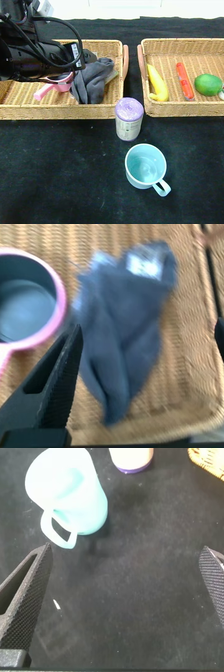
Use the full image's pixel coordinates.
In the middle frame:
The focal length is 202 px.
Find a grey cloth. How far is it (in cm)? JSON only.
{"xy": [123, 330], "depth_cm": 18.1}
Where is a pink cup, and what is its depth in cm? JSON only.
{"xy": [5, 295], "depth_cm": 21.9}
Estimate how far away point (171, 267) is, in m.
0.214
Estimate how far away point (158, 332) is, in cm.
21.1
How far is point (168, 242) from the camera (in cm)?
28.9
